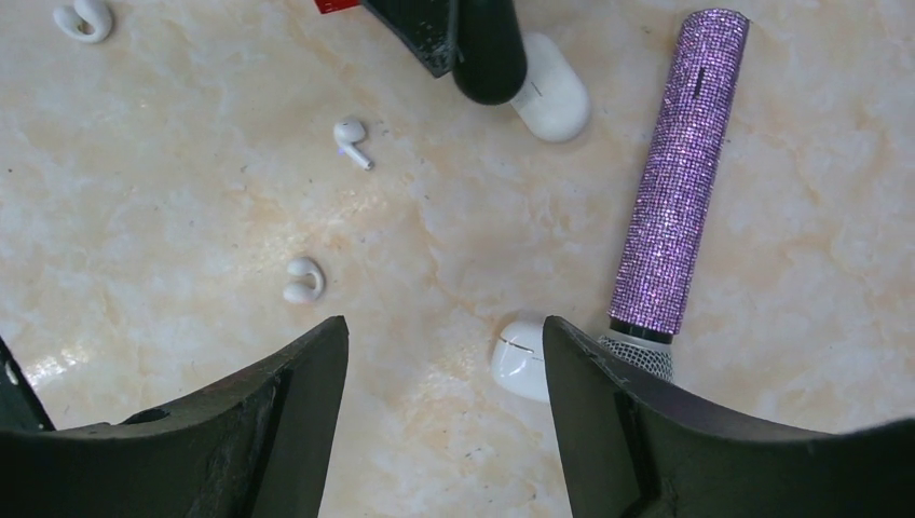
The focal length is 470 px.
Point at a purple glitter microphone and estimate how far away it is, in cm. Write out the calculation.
Location: (681, 166)
Opposite edges: (640, 182), (709, 197)
Apparent span = √((709 − 640)² + (197 − 182)²) = 71 px
Physical span ≈ 3.8 cm
Distance = focal length × physical span ÷ apparent span = 470 × 3.8 ÷ 71 = 25.2 cm
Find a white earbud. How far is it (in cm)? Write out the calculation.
Location: (347, 128)
Opposite edges: (344, 118), (360, 166)
Apparent span = √((360 − 344)² + (166 − 118)²) = 51 px
Physical span ≈ 2.9 cm
Distance = focal length × physical span ÷ apparent span = 470 × 2.9 ÷ 51 = 26.7 cm
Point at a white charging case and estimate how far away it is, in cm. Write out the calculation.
Location: (550, 103)
Opposite edges: (515, 109), (572, 69)
Apparent span = √((572 − 515)² + (109 − 69)²) = 70 px
Physical span ≈ 3.9 cm
Distance = focal length × physical span ÷ apparent span = 470 × 3.9 ÷ 70 = 26.2 cm
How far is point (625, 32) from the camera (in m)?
0.29
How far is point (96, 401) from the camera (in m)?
0.29
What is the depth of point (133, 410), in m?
0.29
